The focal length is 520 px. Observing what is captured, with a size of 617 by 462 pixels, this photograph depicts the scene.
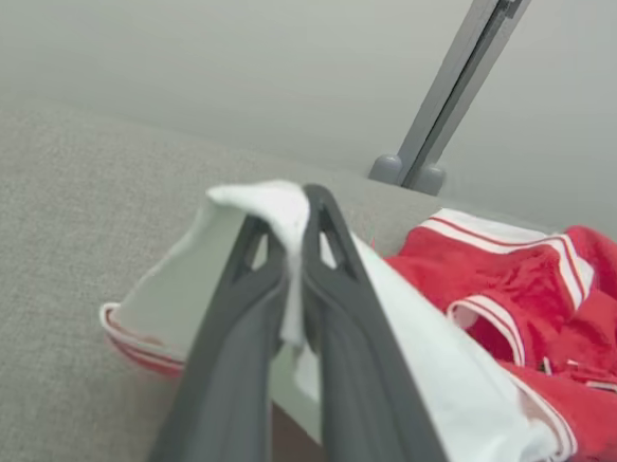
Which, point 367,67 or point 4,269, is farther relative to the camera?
point 367,67

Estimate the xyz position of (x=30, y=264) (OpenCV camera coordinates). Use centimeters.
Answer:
(-14.6, 1.8, 27.3)

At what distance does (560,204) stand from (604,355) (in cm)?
55.4

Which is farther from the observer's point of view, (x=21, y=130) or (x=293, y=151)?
(x=293, y=151)

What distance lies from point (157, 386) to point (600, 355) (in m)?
0.252

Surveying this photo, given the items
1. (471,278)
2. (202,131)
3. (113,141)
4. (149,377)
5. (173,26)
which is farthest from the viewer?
(202,131)

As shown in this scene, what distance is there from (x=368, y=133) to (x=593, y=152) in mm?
333

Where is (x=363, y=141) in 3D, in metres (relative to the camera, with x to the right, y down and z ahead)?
(0.080, -0.131, 0.739)

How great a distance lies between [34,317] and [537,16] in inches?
25.17

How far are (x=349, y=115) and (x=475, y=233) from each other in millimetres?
397

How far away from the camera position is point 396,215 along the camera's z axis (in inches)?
16.29

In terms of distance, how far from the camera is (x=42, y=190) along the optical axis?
0.318 metres

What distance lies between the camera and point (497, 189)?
2.616ft

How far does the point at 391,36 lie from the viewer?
25.08 inches

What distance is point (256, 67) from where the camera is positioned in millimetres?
667

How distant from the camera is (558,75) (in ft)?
2.199

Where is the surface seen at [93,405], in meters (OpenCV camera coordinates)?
(-0.092, 0.074, 0.230)

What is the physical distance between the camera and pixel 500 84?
26.87 inches

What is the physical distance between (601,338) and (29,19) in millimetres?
707

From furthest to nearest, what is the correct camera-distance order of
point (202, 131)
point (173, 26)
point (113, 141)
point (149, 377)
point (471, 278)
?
point (202, 131) > point (173, 26) > point (113, 141) > point (471, 278) > point (149, 377)

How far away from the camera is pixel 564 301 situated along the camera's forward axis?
0.325 metres

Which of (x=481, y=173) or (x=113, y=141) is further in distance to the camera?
(x=481, y=173)

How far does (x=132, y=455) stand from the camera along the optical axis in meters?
0.220
